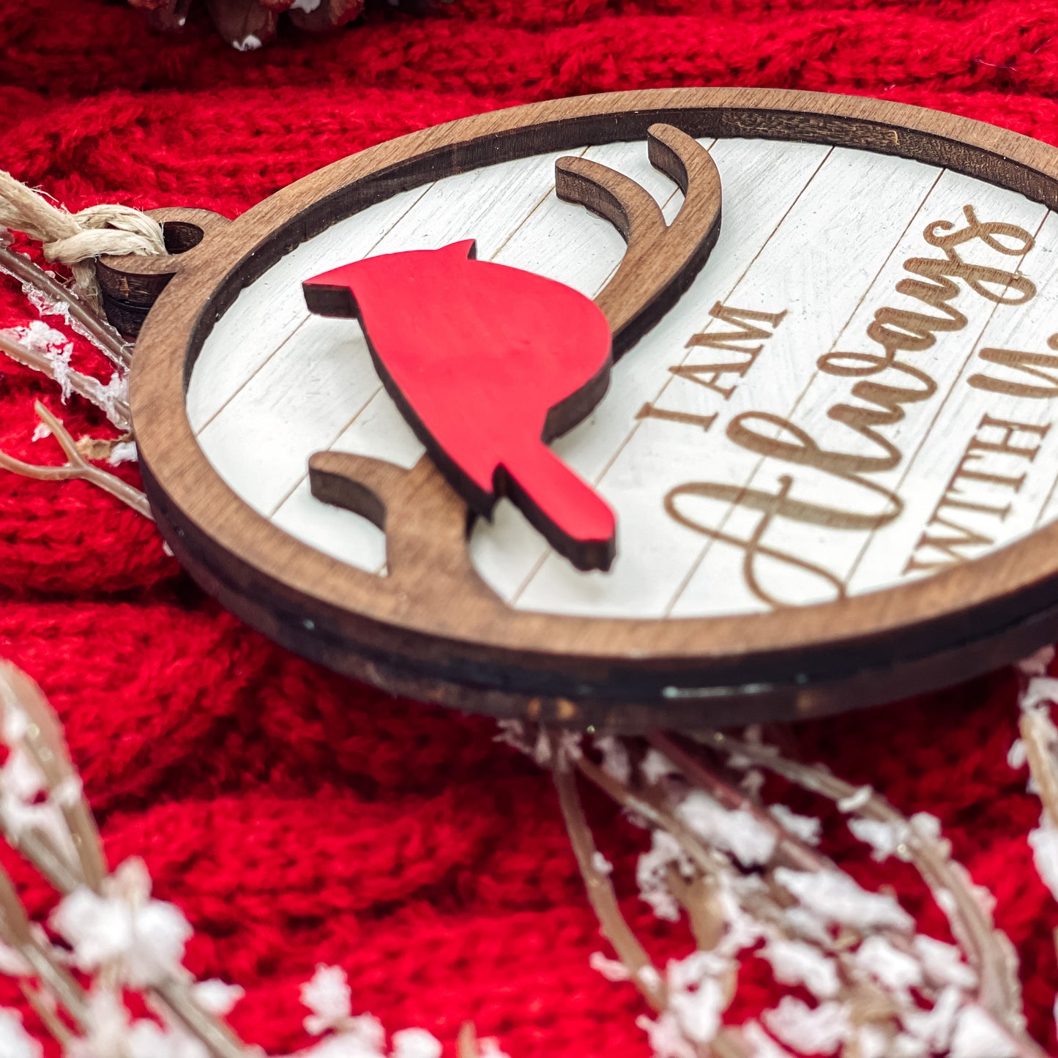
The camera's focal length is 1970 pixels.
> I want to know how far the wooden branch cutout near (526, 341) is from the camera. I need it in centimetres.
21.0 centimetres
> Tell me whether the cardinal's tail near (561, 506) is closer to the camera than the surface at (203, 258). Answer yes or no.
yes
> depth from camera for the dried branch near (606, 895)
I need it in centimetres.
19.3 centimetres
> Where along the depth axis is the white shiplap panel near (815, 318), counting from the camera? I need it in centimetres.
22.0 centimetres
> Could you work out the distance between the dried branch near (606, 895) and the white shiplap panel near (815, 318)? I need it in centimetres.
7.0 centimetres
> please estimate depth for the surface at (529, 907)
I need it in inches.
7.9 inches
